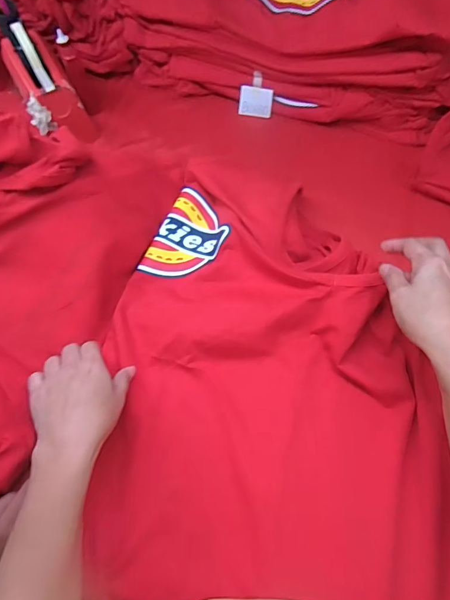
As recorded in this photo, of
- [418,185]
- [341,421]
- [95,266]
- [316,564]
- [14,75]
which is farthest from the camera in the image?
[14,75]

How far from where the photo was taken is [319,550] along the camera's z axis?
38.0cm

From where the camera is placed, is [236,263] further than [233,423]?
Yes

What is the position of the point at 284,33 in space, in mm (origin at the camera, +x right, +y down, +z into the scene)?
(90, -393, 599)

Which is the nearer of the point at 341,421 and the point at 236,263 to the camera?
the point at 341,421

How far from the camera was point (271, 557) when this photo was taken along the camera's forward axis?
38.0cm

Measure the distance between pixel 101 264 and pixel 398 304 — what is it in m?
0.347

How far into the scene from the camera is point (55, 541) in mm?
306

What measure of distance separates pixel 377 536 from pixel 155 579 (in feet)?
0.724

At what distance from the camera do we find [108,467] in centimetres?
41.4

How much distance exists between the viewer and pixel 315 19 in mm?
582

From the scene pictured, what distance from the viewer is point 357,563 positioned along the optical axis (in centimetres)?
37.0

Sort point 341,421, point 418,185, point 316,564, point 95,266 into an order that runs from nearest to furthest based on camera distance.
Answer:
1. point 316,564
2. point 341,421
3. point 95,266
4. point 418,185

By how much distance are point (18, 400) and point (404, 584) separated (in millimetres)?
430

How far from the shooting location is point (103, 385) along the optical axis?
1.253ft

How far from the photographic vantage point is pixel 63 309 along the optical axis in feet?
1.557

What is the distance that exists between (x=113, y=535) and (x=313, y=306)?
32.0cm

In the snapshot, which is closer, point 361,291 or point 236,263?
point 361,291

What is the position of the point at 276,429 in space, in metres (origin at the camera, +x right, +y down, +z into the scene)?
(0.058, 0.145, 0.434)

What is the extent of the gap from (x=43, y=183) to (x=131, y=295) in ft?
0.529

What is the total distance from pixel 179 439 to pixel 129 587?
141 millimetres

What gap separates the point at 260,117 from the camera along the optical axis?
673mm

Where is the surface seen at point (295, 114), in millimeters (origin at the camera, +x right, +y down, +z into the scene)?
(117, -305, 662)
